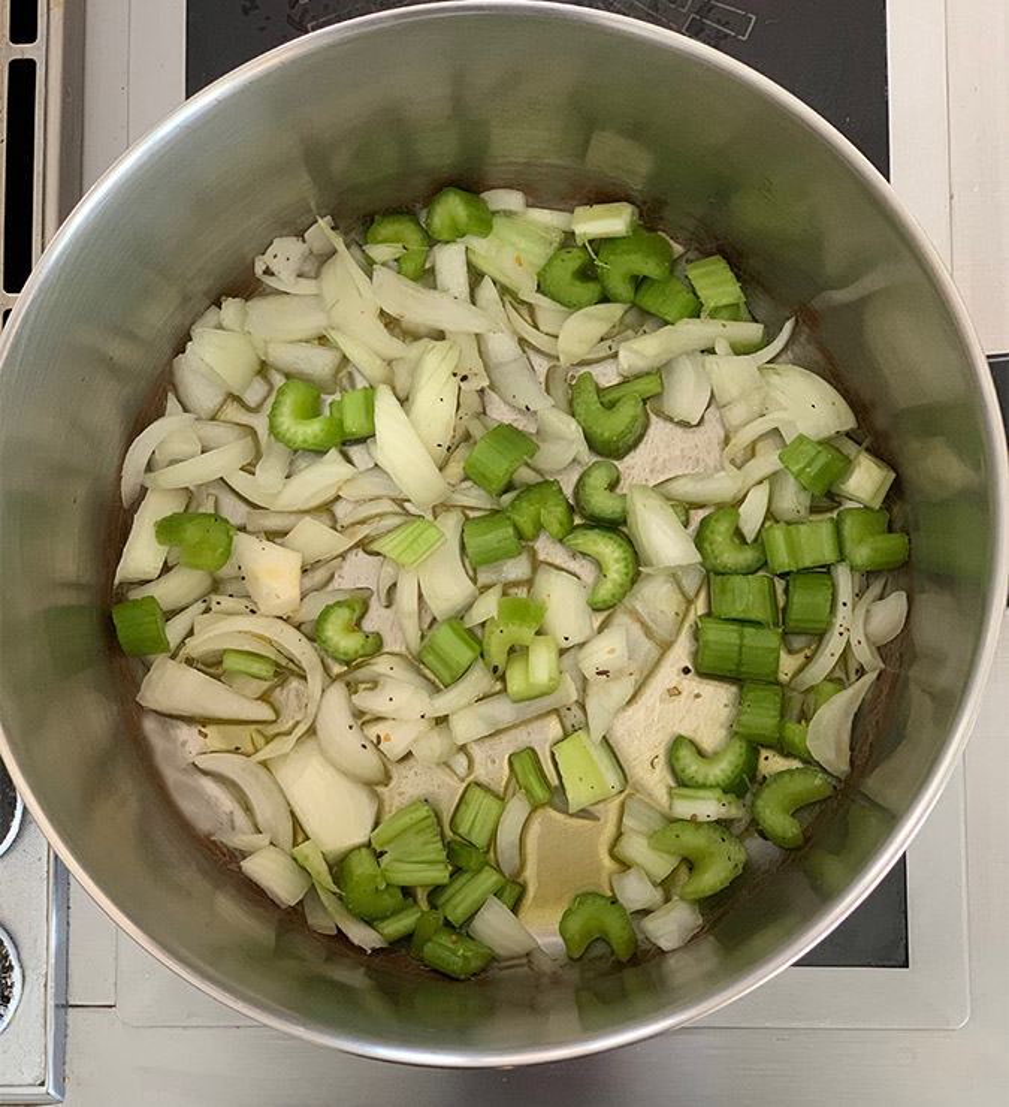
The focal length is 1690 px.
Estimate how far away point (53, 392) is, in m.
0.531
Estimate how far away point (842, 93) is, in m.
0.566
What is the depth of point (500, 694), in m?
0.570
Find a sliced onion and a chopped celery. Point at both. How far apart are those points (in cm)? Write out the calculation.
Sliced onion: at (280, 641), depth ≈ 56.5 cm
Chopped celery: at (703, 856), depth ≈ 55.0 cm
Offset across the image ≈ 15.6 cm
Depth offset = 56.5 - 55.0 = 1.5 cm
Distance = √(offset across the image² + depth offset²) = √(15.6² + 1.5²) = 15.7 cm
